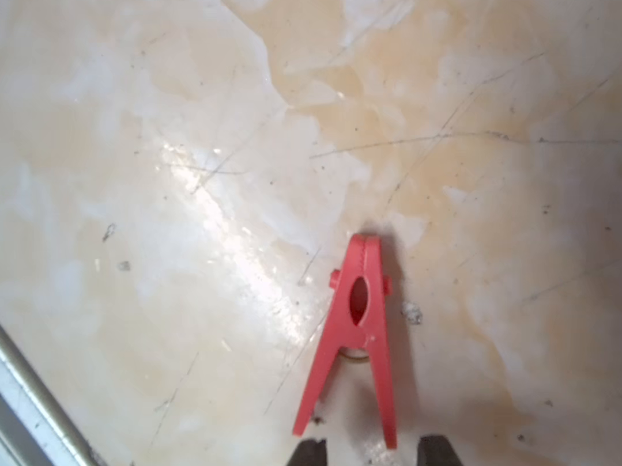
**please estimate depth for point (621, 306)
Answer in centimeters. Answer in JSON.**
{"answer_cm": 9.8}

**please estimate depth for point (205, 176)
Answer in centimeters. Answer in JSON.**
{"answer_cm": 11.9}

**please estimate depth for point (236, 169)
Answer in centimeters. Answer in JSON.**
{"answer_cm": 11.7}

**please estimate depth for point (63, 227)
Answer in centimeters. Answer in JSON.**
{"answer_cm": 12.8}

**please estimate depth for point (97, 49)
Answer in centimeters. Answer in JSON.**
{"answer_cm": 12.2}

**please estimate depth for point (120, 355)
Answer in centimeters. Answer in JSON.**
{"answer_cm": 12.8}

